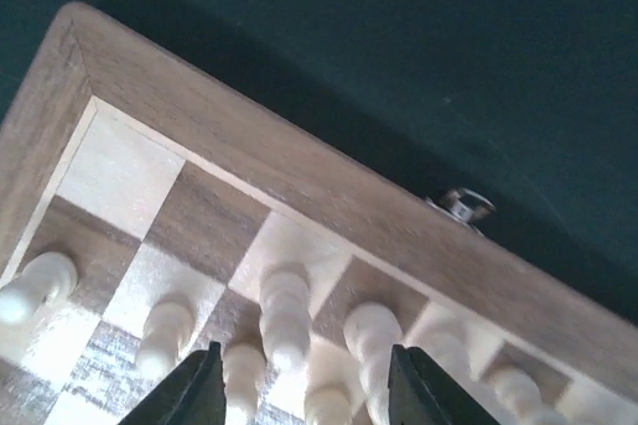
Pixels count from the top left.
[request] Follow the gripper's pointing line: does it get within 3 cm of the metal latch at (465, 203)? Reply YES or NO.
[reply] NO.
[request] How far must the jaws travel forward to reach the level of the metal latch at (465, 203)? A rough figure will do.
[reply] About 8 cm.
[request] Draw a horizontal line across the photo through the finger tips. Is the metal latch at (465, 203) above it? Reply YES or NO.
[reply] YES.
